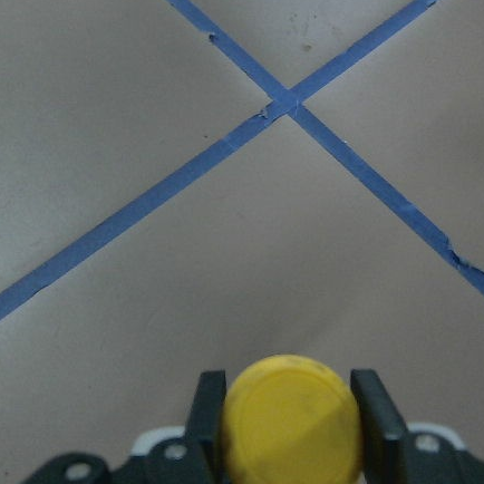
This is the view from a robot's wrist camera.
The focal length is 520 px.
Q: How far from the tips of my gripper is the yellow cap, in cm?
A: Approximately 3.3 cm.
